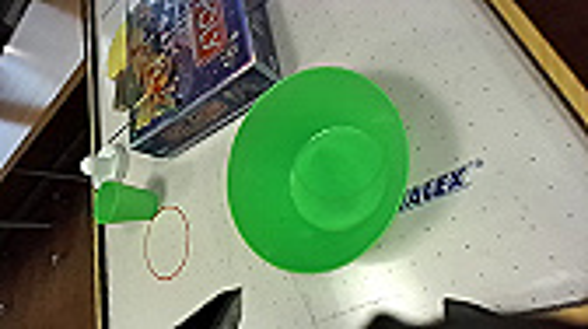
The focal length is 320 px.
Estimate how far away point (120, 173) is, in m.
0.64
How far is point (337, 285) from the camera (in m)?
0.34
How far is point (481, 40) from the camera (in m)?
0.29
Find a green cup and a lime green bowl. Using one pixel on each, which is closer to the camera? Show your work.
Green cup: pixel (127, 204), depth: about 51.2 cm
Lime green bowl: pixel (320, 159), depth: about 38.0 cm
Depths: 38.0 < 51.2
Answer: lime green bowl
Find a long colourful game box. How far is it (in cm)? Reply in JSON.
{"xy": [201, 71], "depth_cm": 42.6}
